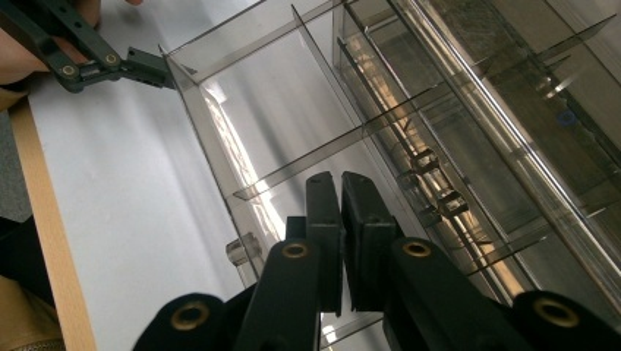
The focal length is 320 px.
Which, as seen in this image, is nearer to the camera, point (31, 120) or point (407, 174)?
point (407, 174)

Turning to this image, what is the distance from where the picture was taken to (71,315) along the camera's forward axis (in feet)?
0.739

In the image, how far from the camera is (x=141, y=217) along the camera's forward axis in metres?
0.220

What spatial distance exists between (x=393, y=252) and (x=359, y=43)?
5.65 inches

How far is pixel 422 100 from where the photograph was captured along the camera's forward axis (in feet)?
0.460

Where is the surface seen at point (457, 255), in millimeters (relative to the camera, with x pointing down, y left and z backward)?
(46, -84, -181)

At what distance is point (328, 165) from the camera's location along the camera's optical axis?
220 millimetres

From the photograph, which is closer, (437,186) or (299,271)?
(299,271)

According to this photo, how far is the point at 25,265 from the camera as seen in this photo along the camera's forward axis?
1.069ft

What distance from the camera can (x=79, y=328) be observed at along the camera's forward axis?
0.727ft

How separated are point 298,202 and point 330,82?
0.306 ft

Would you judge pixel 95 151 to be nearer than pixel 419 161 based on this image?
No

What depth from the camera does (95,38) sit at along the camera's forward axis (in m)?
0.180

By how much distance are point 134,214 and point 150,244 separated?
0.025 m

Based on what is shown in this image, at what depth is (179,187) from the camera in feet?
0.733

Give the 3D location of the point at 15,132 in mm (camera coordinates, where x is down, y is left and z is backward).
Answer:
(-36, 246, -265)

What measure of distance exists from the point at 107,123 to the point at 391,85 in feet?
0.688
